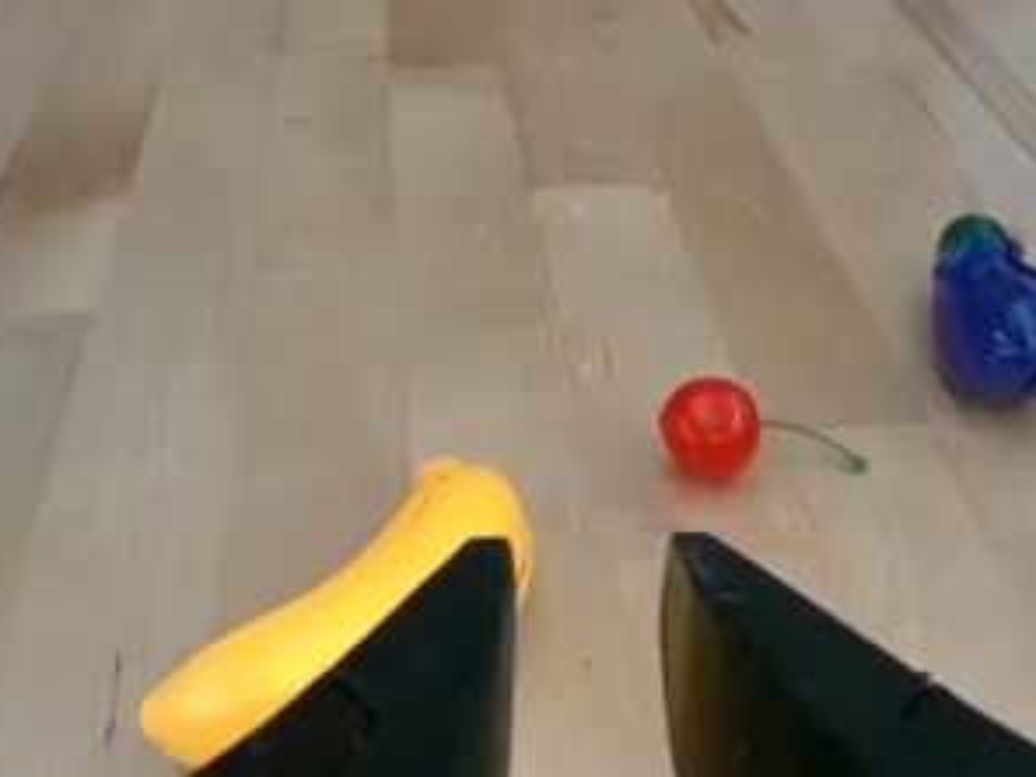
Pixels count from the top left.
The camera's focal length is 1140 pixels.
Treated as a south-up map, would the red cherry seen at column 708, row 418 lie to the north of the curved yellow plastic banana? no
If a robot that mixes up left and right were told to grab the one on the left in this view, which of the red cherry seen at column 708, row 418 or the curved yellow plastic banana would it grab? the red cherry
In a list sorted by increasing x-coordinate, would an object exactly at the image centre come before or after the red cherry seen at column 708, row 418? before
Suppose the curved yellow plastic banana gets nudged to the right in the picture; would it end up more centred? yes
